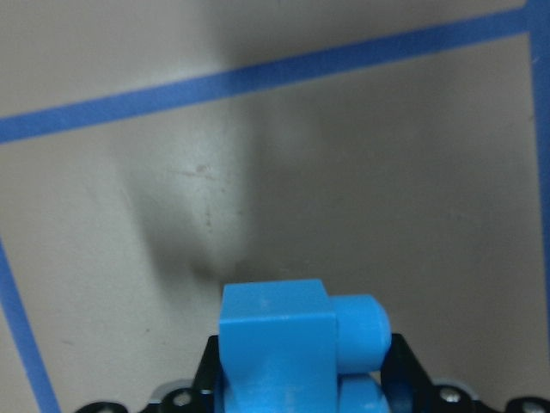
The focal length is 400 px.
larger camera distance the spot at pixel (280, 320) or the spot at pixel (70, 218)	the spot at pixel (70, 218)
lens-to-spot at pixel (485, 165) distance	16.7 centimetres
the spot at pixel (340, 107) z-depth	16.1 centimetres
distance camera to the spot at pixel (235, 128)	16.2 centimetres
